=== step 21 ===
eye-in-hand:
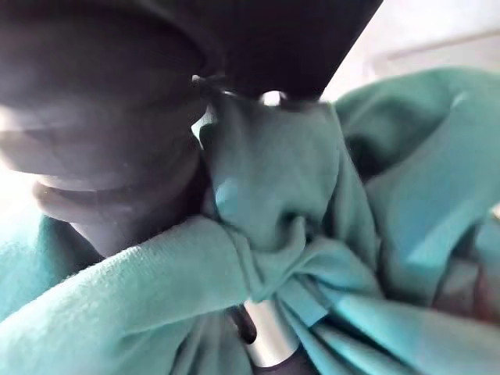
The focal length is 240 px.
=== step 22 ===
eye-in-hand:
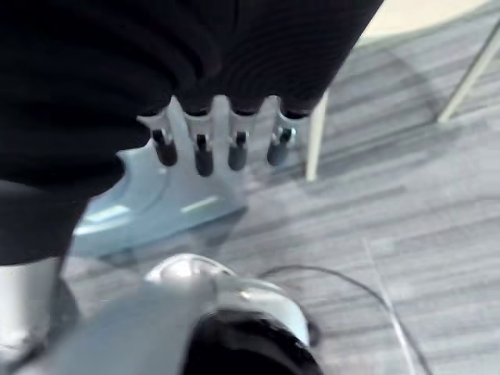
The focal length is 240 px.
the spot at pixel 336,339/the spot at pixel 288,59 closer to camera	The spot at pixel 288,59
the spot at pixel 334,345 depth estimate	22.4 inches
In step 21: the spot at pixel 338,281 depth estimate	3.0 inches
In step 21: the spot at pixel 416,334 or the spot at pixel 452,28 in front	The spot at pixel 416,334
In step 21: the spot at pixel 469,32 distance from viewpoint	16.7 inches
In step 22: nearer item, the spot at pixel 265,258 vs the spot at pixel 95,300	The spot at pixel 265,258
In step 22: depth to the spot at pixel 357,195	25.7 inches
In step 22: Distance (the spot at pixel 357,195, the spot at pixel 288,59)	25.8 inches
